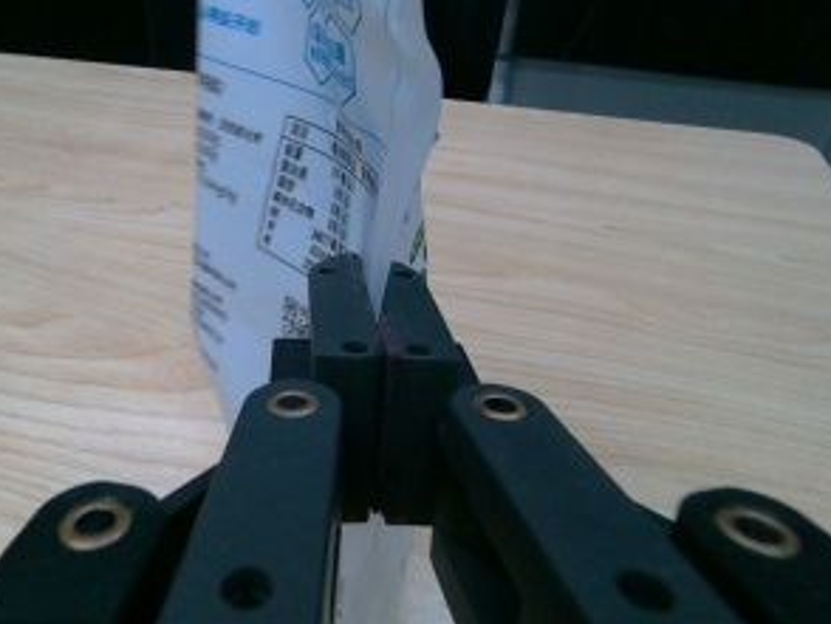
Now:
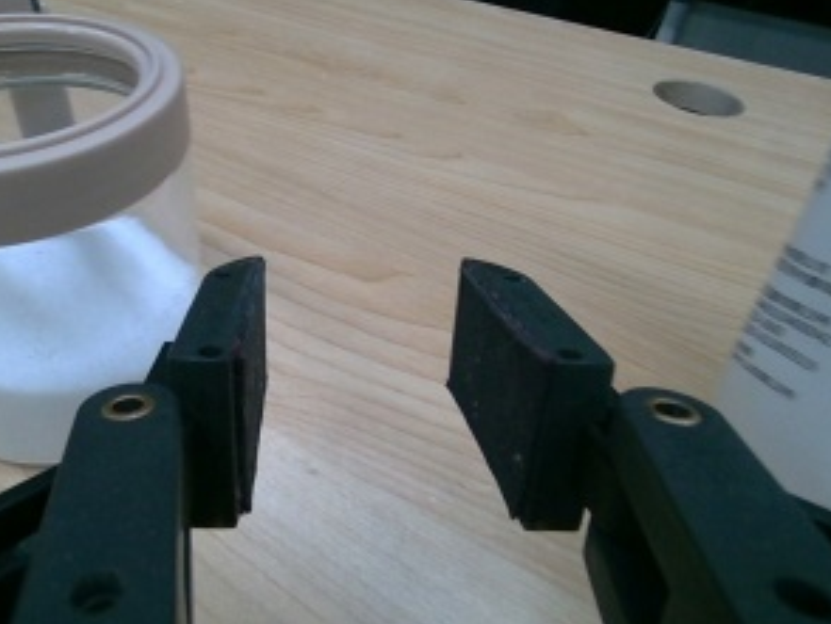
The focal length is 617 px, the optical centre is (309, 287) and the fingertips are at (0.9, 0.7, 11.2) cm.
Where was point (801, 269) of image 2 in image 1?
[199, 259]
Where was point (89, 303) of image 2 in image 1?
out of view
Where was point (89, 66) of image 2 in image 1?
out of view
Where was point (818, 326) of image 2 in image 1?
[217, 305]
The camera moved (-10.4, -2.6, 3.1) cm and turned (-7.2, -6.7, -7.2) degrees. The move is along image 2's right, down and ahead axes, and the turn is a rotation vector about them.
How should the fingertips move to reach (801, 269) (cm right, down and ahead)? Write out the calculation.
Match in image 1: (199, 259)
Lens distortion: small
Without the rotation = (199, 259) rotated by (7.2, 6.7, 7.2) degrees = (280, 172)
Parallax in x = 280 − 801 = -521 px
Pixels from centre = 280 − 309 = -29 px
Depth = (focal length × move right − pixels from centre × move ahead) ÷ parallax = (617 × (-10.4) − (-29) × 3.1) ÷ (-521) = (-6416.8 − (-89.9)) ÷ (-521) = -6326.9 ÷ (-521) = 12.1 cm
Right of the camera ≈ 9.8 cm
Down from the camera ≈ -0.4 cm
From the fingertips = (right, down, depth) − fingertips = (9.8, -0.4, 12.1) − (0.9, 0.7, 11.2) = (8.9, -1.1, 0.9) cm
Between the fingers? no
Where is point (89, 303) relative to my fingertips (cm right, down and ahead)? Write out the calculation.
Match in image 1: out of view, so can't triangulate
Depth ≈ 13.3 cm
Right of the camera = (x − centre x) × depth ÷ focal length = (89 − 309) × 13.3 ÷ 617 = -4.7 cm
Down from the camera = (y − centre y) × depth ÷ focal length = (303 − 287) × 13.3 ÷ 617 = 0.3 cm
From the fingertips = (right, down, depth) − fingertips = (-4.7, 0.3, 13.3) − (0.9, 0.7, 11.2) = (-5.6, -0.4, 2.1) cm
Between the fingers? no
